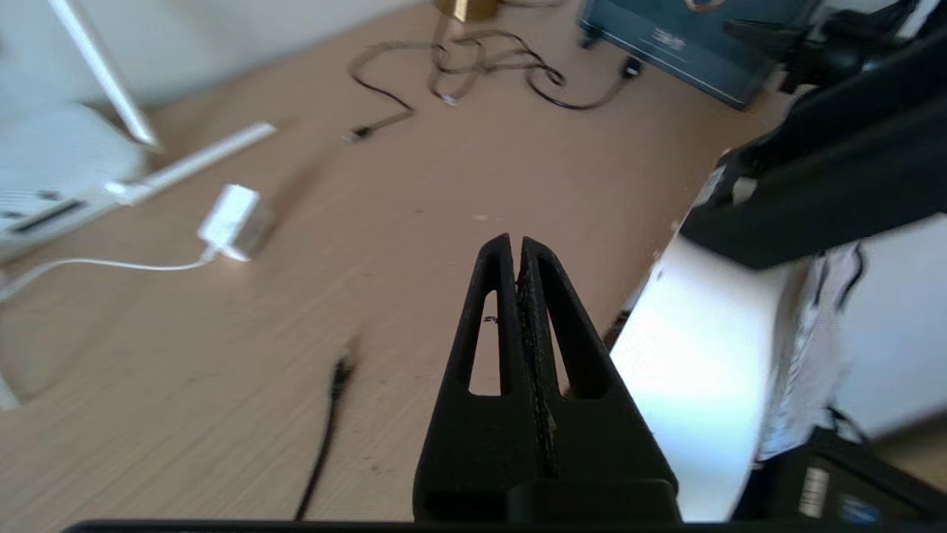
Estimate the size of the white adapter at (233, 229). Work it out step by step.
Real span ≈ 6.6 cm
Edges: (220, 252), (256, 191)
Span in pixels = √((256 - 220)² + (252 - 191)²) = 71 px
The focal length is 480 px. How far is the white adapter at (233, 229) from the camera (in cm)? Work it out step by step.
Depth = focal length × real span / span in pixels = 480 × 6.6 / 71 = 44.6 cm
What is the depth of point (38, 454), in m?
0.34
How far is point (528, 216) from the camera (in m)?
0.55
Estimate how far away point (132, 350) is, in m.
0.40
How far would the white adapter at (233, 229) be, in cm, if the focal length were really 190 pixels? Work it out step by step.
Depth = focal length × real span / span in pixels = 190 × 6.6 / 71 = 17.7 cm
